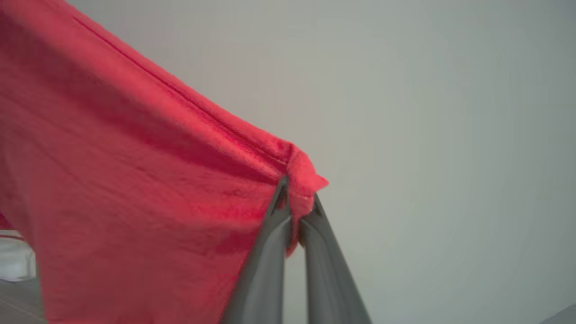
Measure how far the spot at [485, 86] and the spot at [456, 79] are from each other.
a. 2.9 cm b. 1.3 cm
a
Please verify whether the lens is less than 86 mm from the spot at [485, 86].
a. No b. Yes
a
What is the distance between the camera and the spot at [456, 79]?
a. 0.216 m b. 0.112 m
a
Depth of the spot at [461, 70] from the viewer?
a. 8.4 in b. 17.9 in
a
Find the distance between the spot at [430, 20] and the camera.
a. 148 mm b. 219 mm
b
